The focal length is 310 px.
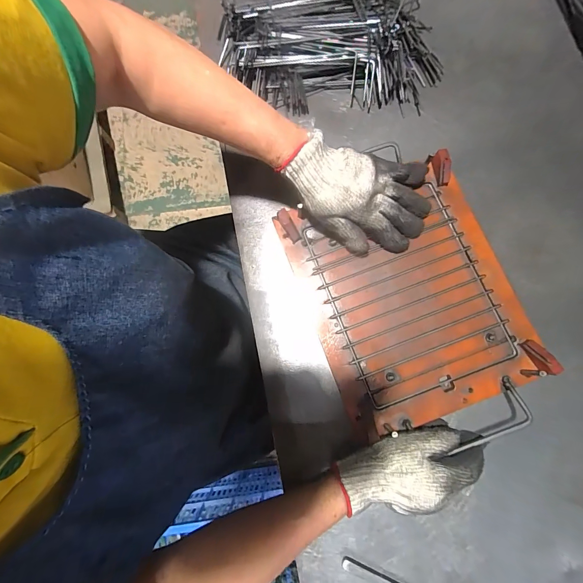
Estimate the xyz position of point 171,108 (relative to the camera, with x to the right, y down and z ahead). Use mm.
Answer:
(-111, -169, 285)

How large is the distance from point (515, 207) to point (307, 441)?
0.417 metres

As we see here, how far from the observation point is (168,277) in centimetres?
25.6

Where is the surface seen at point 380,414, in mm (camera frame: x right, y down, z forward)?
(106, 146, 367)

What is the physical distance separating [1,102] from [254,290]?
28.5 centimetres

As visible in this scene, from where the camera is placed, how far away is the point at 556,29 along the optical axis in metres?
0.491

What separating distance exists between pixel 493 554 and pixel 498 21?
751 mm

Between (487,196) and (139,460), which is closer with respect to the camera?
(139,460)

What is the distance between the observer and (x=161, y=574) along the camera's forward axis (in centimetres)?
27.3

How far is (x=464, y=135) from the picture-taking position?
17.61 inches

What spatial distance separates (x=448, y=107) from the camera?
1.487 ft

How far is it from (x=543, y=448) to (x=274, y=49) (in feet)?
2.027

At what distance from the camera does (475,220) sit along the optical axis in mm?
414

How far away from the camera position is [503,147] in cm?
44.9

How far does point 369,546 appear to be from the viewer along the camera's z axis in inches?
13.95

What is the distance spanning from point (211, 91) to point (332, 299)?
255 millimetres

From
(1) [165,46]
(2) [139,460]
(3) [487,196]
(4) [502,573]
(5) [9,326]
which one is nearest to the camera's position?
(5) [9,326]

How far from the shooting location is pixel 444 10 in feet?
1.626

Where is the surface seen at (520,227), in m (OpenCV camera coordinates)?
(0.310, -0.087, 0.419)

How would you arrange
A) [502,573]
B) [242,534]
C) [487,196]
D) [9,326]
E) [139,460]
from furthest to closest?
[487,196]
[502,573]
[242,534]
[139,460]
[9,326]

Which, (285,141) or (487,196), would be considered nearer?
(285,141)

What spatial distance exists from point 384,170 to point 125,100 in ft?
0.911

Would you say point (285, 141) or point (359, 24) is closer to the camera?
point (285, 141)
